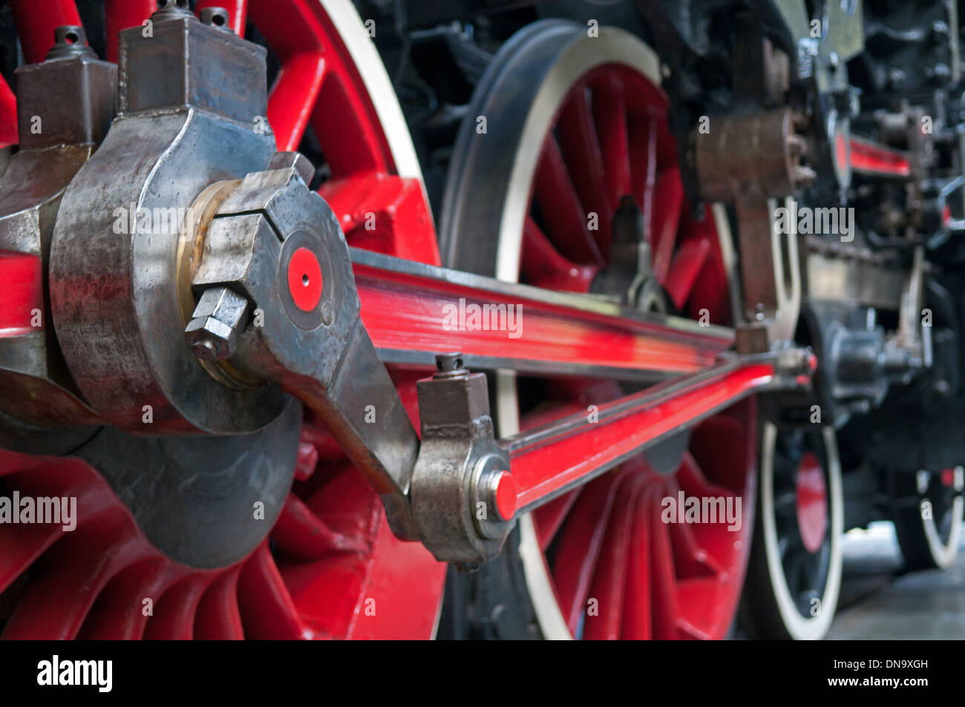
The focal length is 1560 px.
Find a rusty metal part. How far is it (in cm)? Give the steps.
Location: (151, 228)
Edge pixels: (131, 431), (186, 12)
Apparent size = sqrt((186 - 131)^2 + (431 - 12)^2) = 423 px
Real size: about 66.6 cm
Depth = focal length * real size / apparent size = 1560 * 66.6 / 423 = 245.6 cm
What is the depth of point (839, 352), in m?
4.78
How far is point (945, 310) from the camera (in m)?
6.07
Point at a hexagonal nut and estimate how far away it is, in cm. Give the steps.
Location: (216, 323)
Edge pixels: (202, 359), (231, 289)
Apparent size = sqrt((231 - 202)^2 + (359 - 289)^2) = 76 px
Real size: about 11.6 cm
Depth = focal length * real size / apparent size = 1560 * 11.6 / 76 = 238.1 cm
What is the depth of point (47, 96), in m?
2.55
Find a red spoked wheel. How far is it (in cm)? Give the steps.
Location: (563, 242)
Edge pixels: (548, 25), (664, 638)
Apparent size = sqrt((664 - 548)^2 + (638 - 25)^2) = 624 px
Real size: about 166.6 cm
Depth = focal length * real size / apparent size = 1560 * 166.6 / 624 = 416.5 cm
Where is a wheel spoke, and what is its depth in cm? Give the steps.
Location: (613, 567)
Edge pixels: (599, 639), (632, 476)
Apparent size = sqrt((632 - 599)^2 + (639 - 476)^2) = 166 px
Real size: about 43.9 cm
Depth = focal length * real size / apparent size = 1560 * 43.9 / 166 = 412.6 cm
